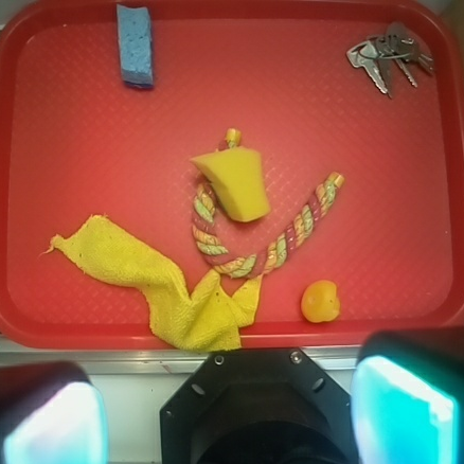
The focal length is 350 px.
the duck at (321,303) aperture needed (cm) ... 3
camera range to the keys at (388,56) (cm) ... 30
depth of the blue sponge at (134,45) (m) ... 0.28
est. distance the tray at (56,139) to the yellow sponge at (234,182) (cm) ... 16
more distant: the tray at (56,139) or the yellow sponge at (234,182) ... tray
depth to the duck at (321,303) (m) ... 0.27
